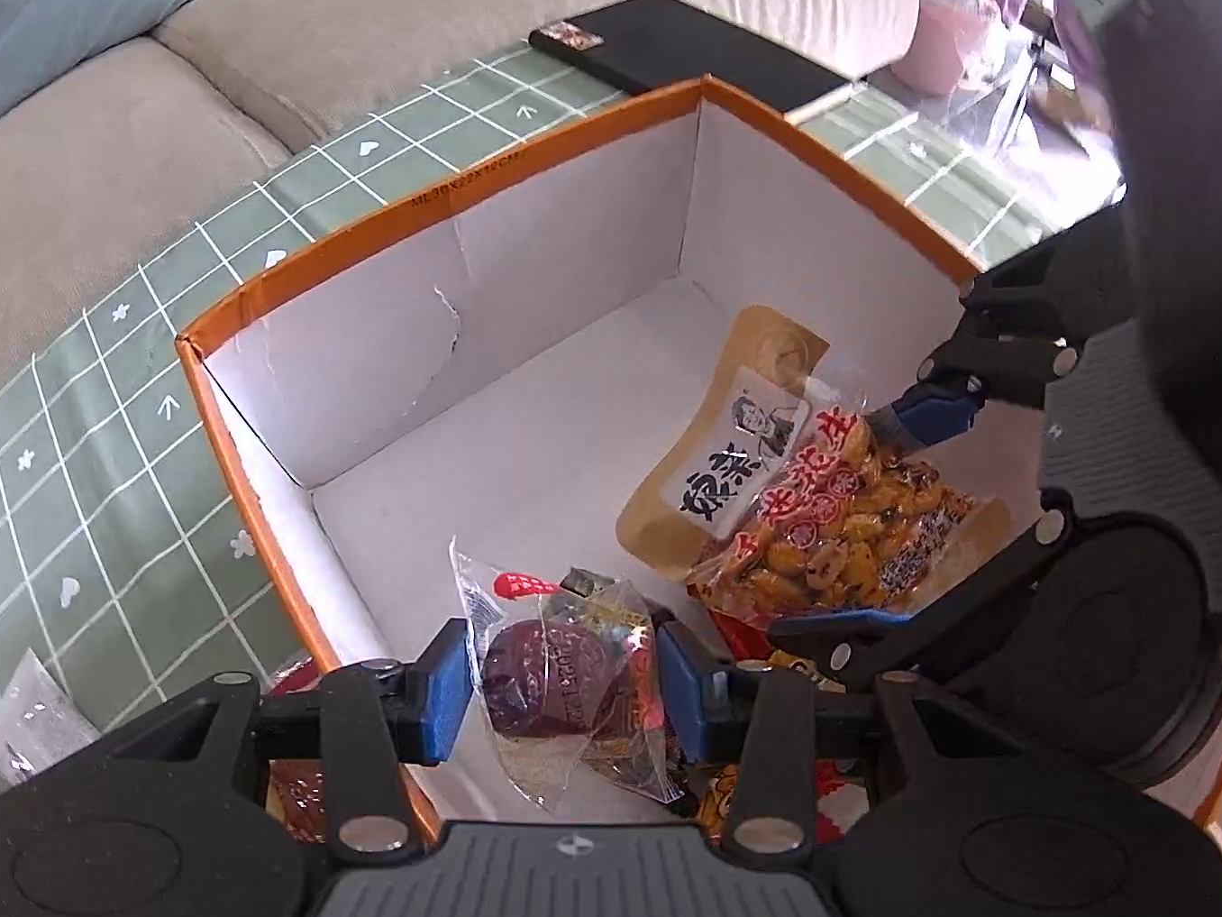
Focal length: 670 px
Operator: To retreat from the green grid-patterned cloth at 77,529, should a gripper at the image's centre head left or right in the picture?
Robot: Right.
Operator: Facing the same way as the lens, would the green grid-patterned cloth at 77,529 be off to your left or right?
Robot: Left.
